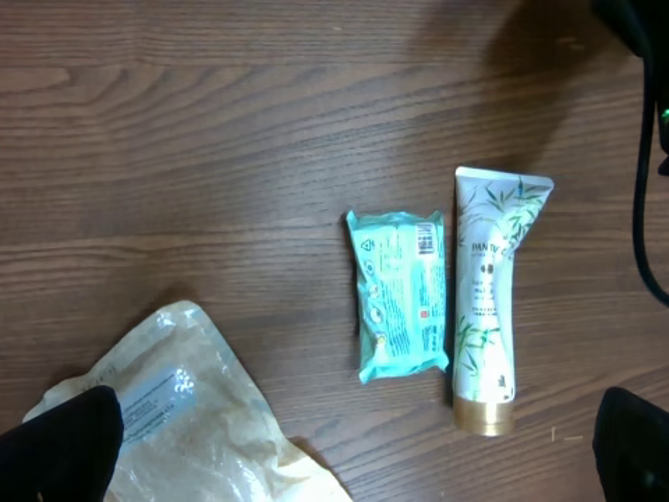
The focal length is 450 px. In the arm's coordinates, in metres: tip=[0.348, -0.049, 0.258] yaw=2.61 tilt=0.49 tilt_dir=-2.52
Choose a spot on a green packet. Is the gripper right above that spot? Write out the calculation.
Green packet: pixel (396, 237)
Going straight down, the gripper lands at: (277, 290)
Gap right in the picture ≈ 0.088 m
Gap up in the picture ≈ 0.042 m
Picture right, in the arm's axes = (cos(yaw), sin(yaw)) = (cos(2.61), sin(2.61)) = (-0.862, 0.507)
Picture up, in the arm's axes = (-sin(yaw), cos(yaw)) = (-0.507, -0.862)
Move = gap right · picture right + gap up · picture up = 0.088 · (-0.862, 0.507) + 0.042 · (-0.507, -0.862) = (-0.097, 0.008) m
Goal = tip + move = (0.348, -0.049) + (-0.097, 0.008) = (0.251, -0.041) m
Length of the move = √((-0.097)² + 0.008²) = 0.097 m
Lined up (within 0.02 m)? 0.097 ≥ 0.02, so no
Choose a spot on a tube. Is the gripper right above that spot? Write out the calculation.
Tube: pixel (502, 197)
Going straight down, the gripper lands at: (277, 290)
Gap right in the picture ≈ 0.174 m
Gap up in the picture ≈ 0.075 m
Picture right, in the arm's axes = (cos(yaw), sin(yaw)) = (cos(2.61), sin(2.61)) = (-0.862, 0.507)
Picture up, in the arm's axes = (-sin(yaw), cos(yaw)) = (-0.507, -0.862)
Move = gap right · picture right + gap up · picture up = 0.174 · (-0.862, 0.507) + 0.075 · (-0.507, -0.862) = (-0.188, 0.024) m
Goal = tip + move = (0.348, -0.049) + (-0.188, 0.024) = (0.160, -0.025) m
Length of the move = √((-0.188)² + 0.024²) = 0.190 m
Lined up (within 0.02 m)? 0.190 ≥ 0.02, so no
